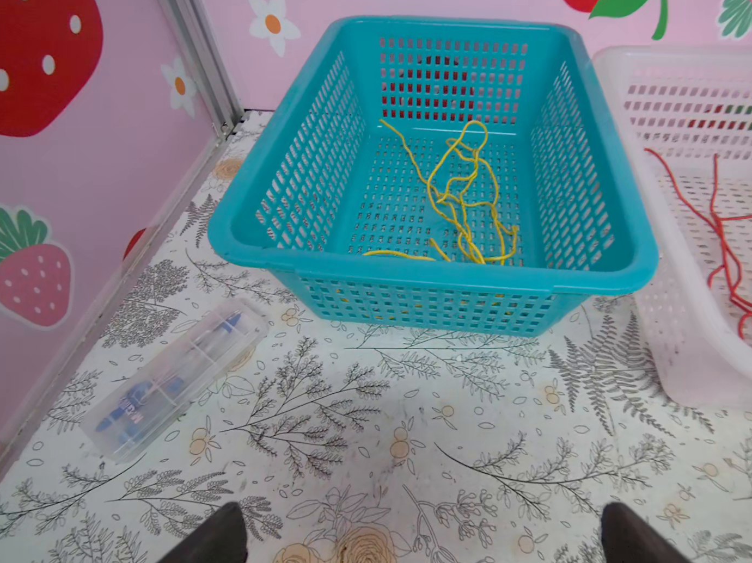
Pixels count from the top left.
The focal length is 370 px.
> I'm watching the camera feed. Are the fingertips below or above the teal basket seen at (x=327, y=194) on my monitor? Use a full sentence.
In the 2D image, the fingertips are below the teal basket seen at (x=327, y=194).
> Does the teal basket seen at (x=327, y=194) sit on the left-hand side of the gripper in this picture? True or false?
True.
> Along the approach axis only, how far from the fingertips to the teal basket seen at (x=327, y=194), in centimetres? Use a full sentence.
The teal basket seen at (x=327, y=194) lies ahead of the gripper tips, along the gripper axis, by 29.8 cm.
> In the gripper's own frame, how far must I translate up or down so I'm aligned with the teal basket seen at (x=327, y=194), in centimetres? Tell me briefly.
Go 2.7 cm up.
